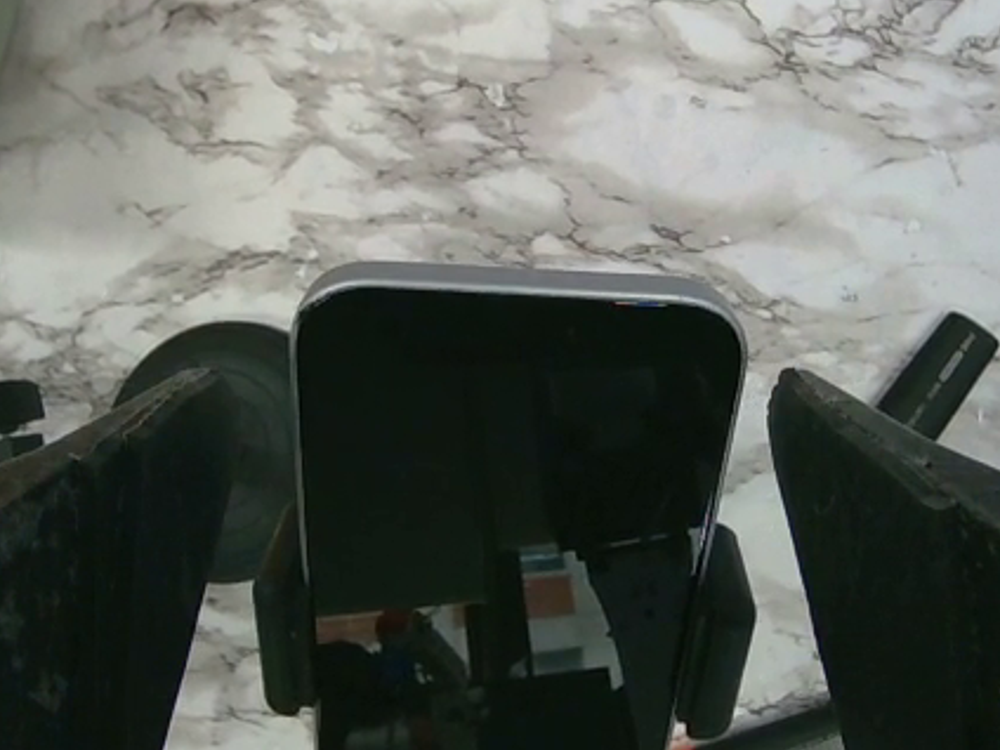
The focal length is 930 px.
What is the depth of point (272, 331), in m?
0.41
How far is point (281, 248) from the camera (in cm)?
42.2
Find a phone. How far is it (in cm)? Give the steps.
Location: (512, 430)
Edge pixels: (303, 547), (706, 547)
Apparent size = 706 - 303 = 403 px
Actual size ≈ 6.9 cm
Depth = focal length × actual size / apparent size = 930 × 6.9 / 403 = 15.9 cm
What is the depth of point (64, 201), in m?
0.43
